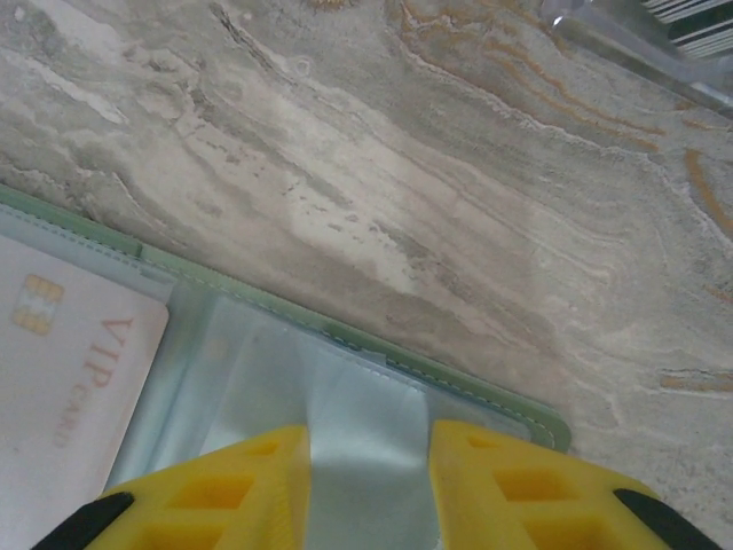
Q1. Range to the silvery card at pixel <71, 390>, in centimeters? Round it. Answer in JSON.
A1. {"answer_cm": 10}

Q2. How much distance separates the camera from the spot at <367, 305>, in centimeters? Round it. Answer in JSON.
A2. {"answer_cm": 10}

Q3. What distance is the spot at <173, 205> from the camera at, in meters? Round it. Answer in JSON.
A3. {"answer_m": 0.10}

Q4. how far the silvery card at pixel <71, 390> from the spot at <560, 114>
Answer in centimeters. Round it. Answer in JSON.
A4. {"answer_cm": 12}

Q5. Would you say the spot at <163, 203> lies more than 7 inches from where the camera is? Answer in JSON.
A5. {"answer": false}

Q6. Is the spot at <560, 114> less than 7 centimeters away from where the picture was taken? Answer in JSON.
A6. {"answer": false}

